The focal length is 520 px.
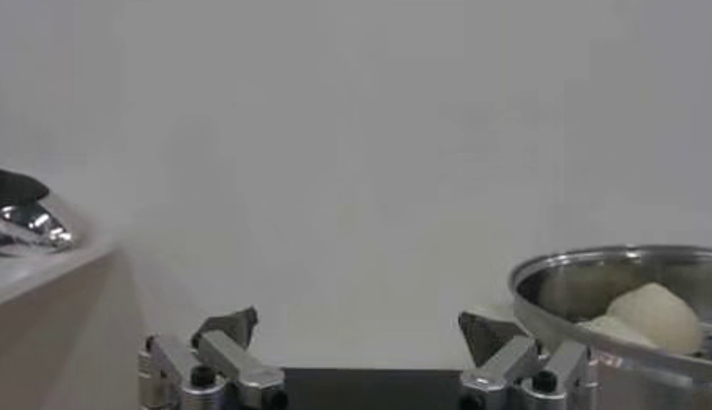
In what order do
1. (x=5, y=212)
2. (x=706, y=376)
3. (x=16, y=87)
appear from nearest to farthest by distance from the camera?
(x=706, y=376) → (x=5, y=212) → (x=16, y=87)

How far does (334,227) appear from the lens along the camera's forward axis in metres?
0.730

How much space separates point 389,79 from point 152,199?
1.244 feet

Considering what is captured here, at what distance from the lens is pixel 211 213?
0.737 m

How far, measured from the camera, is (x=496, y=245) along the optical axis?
720 millimetres

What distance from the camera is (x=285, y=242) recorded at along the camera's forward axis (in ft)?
2.416

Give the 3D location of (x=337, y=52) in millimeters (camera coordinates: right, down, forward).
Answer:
(-25, -205, 696)

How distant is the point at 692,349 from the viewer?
17.50 inches

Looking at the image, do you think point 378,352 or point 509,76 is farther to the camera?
point 378,352

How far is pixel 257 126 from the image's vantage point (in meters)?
0.716

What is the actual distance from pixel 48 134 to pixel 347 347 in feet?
1.756

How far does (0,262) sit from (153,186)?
0.211 meters

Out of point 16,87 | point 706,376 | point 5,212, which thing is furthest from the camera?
point 16,87

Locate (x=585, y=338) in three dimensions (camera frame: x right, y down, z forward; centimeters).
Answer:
(13.4, 7.8, 30.8)

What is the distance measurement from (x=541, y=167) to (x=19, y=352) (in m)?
0.821

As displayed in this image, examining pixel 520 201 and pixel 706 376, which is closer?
pixel 706 376

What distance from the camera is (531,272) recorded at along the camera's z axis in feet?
1.478

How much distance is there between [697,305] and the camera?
0.483 m

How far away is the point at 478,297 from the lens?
732mm

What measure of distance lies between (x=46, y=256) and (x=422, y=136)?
514 mm

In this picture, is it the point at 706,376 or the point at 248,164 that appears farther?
the point at 248,164

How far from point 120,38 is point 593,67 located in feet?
2.113

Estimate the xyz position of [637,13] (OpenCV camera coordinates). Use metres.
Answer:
(0.360, -0.245, 0.665)
